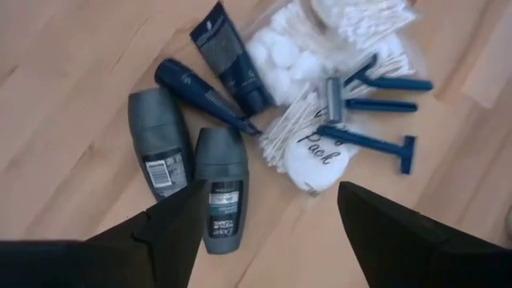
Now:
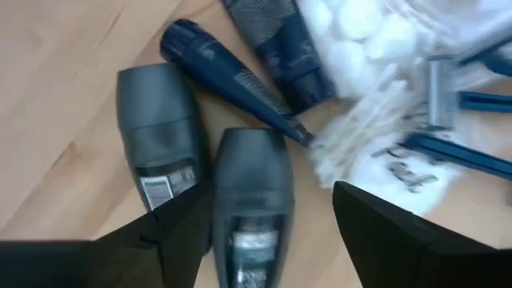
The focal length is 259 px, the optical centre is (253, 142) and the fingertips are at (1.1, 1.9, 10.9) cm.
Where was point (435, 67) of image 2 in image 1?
[330, 84]
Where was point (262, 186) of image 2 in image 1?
[227, 162]
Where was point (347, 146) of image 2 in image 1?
[282, 137]
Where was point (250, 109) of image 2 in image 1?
[216, 115]
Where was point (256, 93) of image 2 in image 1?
[220, 105]
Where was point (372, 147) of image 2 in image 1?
[298, 136]
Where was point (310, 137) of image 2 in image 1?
[258, 133]
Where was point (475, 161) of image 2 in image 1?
[360, 141]
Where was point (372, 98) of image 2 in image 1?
[297, 105]
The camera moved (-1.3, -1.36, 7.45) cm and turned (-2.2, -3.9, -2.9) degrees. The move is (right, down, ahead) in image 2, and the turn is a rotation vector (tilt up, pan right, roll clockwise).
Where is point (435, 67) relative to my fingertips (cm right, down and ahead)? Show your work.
In image 1: (330, 84)
Lens distortion: small
Without the rotation = (330, 84) rotated by (2.2, 3.9, 2.9) degrees = (354, 77)
Disparity in x = 354 - 435 = -81 px
Pixels from centre = 354 - 253 = 101 px
Depth = (focal length * move right - pixels from centre * move ahead) / disparity = (259 * (-1.3) - 101 * 7.45) / (-81) = (-336.7 - 752.45) / (-81) = -1089.15 / (-81) = 13.4 cm
Right of the camera = (x - centre x) * depth / focal length = (435 - 253) * 13.4 / 259 = 9.4 cm
Down from the camera = (y - centre y) * depth / focal length = (67 - 142) * 13.4 / 259 = -3.9 cm
From the fingertips = (right, down, depth) - fingertips = (9.4, -3.9, 13.4) - (1.1, 1.9, 10.9) = (8.3, -5.8, 2.5) cm
Between the fingers? no
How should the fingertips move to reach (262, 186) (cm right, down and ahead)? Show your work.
In image 1: (227, 162)
Lens distortion: small
Without the rotation = (227, 162) rotated by (2.2, 3.9, 2.9) degrees = (244, 151)
Disparity in y = 151 - 186 = -35 px
Pixels from centre = 151 - 142 = 9 px
Depth = (focal length * move down - pixels from centre * move ahead) / disparity = (259 * (-1.36) - 9 * 7.45) / (-35) = (-352.24 - 67.05) / (-35) = -419.29 / (-35) = 12.0 cm
Right of the camera = (x - centre x) * depth / focal length = (262 - 253) * 12.0 / 259 = 0.4 cm
Down from the camera = (y - centre y) * depth / focal length = (186 - 142) * 12.0 / 259 = 2.0 cm
From the fingertips = (right, down, depth) - fingertips = (0.4, 2.0, 12.0) - (1.1, 1.9, 10.9) = (-0.7, 0.1, 1.1) cm
Between the fingers? maybe
